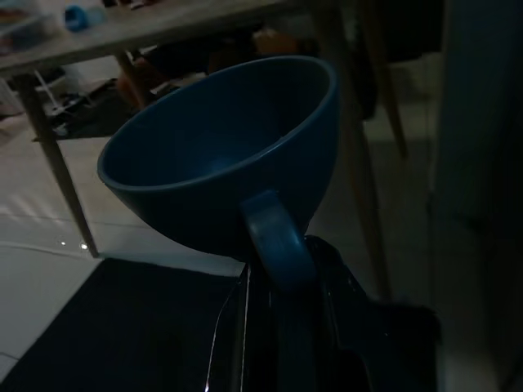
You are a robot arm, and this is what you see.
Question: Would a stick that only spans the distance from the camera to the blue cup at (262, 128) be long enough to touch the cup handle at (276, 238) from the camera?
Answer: Yes

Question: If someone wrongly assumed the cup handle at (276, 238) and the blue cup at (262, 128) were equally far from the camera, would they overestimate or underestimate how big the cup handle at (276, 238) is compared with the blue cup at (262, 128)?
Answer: Overestimate

